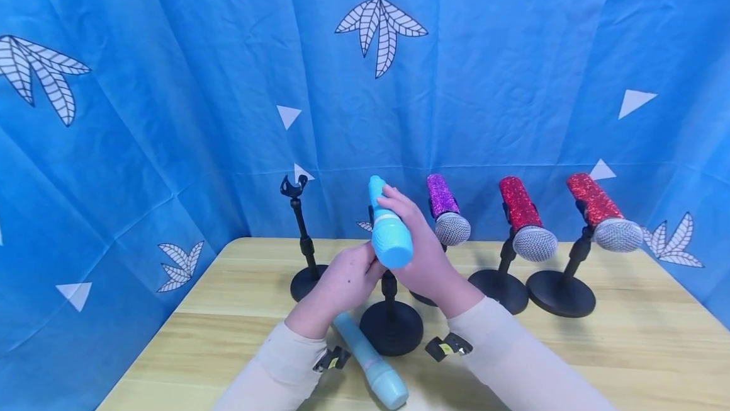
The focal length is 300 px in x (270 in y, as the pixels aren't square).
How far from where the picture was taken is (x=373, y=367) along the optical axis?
434mm

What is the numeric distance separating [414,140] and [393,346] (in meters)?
0.42

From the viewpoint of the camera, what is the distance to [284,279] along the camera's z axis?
0.68m

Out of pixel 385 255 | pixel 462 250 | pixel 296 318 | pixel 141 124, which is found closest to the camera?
pixel 385 255

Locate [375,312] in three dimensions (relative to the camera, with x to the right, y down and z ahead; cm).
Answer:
(2.0, 22.5, 55.8)

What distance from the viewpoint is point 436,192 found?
51.9 cm

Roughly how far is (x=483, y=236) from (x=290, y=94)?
55.6 cm

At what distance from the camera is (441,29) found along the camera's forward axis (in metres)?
0.49

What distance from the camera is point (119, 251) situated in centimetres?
52.0

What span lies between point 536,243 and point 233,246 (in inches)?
27.96

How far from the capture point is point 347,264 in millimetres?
392

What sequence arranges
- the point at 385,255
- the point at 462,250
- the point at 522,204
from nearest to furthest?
the point at 385,255
the point at 522,204
the point at 462,250

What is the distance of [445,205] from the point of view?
1.600ft

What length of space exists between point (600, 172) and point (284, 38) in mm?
656

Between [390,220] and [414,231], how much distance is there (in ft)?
0.12

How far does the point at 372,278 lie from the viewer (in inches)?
15.57

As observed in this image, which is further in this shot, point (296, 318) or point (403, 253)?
point (296, 318)

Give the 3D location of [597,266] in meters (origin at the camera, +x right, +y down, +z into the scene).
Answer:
(0.492, 0.142, 0.631)

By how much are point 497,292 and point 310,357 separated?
15.77 inches

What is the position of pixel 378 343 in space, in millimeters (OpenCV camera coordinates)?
(22, 257, 494)

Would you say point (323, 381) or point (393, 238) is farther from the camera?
point (323, 381)

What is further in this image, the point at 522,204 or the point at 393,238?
the point at 522,204

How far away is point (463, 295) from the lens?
36.1cm
